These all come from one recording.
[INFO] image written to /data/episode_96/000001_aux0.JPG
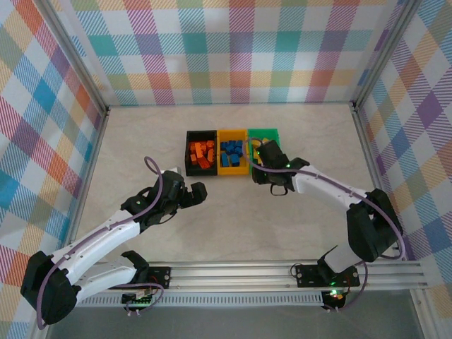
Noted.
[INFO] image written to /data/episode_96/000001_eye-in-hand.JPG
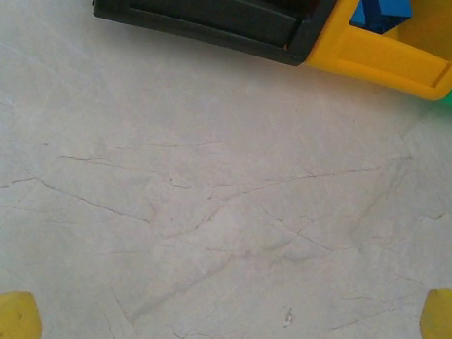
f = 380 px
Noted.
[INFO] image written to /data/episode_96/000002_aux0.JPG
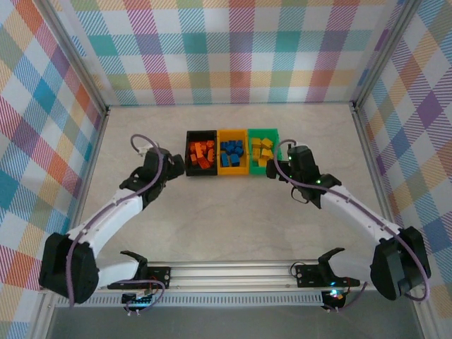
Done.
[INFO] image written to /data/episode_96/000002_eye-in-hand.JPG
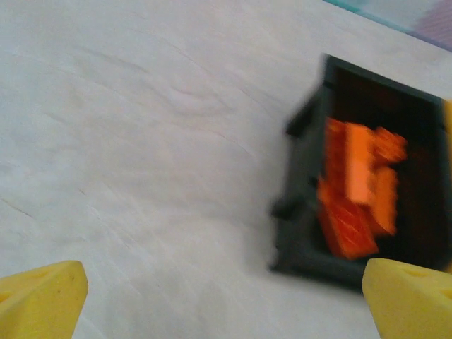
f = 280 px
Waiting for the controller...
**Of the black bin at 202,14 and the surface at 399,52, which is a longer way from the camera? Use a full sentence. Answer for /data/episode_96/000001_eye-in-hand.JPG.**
In terms of distance to the camera, between the black bin at 202,14 and the surface at 399,52 the larger belongs to the surface at 399,52.

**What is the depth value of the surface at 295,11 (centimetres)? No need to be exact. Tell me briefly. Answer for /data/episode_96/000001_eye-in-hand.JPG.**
The depth of the surface at 295,11 is 22 centimetres.

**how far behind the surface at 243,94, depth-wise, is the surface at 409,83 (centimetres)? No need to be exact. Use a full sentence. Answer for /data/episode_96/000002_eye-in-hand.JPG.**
The extra depth of the surface at 409,83 over the surface at 243,94 is 7 centimetres.

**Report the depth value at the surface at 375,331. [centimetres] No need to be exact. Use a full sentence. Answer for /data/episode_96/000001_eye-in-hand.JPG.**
The distance between the lens and the surface at 375,331 is 26 centimetres.

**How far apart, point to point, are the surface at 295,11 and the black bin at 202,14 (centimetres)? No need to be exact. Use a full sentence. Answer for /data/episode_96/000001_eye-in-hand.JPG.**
The direct distance between the surface at 295,11 and the black bin at 202,14 works out to 6 centimetres.

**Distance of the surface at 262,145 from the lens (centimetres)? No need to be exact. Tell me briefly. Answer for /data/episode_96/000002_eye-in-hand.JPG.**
The depth of the surface at 262,145 is 28 centimetres.

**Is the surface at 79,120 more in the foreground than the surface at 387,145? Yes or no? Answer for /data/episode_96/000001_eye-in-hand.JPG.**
Yes

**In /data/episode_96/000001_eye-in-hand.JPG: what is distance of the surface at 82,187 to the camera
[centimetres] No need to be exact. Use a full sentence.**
From the lens, the surface at 82,187 is about 19 centimetres away.

